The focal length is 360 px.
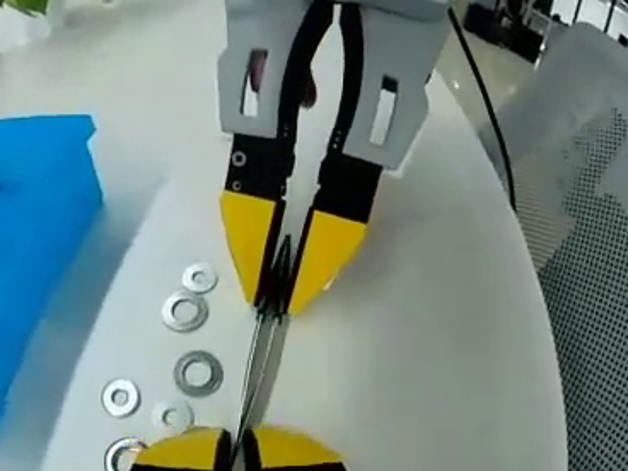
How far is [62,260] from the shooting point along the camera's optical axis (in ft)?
0.46

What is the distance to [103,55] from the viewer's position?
0.33 metres

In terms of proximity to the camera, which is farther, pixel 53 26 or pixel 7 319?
pixel 53 26

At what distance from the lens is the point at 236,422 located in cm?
11.6

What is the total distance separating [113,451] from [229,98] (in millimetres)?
137

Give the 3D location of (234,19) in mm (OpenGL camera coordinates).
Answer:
(-25, 81, -115)

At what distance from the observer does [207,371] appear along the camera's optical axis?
12.7 centimetres

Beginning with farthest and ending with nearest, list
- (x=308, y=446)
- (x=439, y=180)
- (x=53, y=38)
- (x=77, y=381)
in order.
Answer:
(x=53, y=38) → (x=439, y=180) → (x=77, y=381) → (x=308, y=446)

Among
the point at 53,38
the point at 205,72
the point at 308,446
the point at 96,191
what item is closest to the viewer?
the point at 308,446

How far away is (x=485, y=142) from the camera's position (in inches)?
11.76

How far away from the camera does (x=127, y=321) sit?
13.4 centimetres

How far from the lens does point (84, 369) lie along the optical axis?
0.379ft

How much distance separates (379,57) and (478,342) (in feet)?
0.43

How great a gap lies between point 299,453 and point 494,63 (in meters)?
4.64

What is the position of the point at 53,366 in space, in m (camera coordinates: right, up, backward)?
(-0.105, -0.053, -0.112)

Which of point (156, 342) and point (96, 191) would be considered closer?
point (156, 342)

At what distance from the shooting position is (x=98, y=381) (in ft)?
0.37

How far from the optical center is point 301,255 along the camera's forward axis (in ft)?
0.45

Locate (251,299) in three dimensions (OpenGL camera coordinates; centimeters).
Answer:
(-2.5, -2.6, -14.4)

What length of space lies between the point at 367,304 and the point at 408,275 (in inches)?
1.17

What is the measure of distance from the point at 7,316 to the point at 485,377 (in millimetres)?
208

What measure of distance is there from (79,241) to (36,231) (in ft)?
0.12

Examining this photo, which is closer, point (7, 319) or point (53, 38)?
point (7, 319)
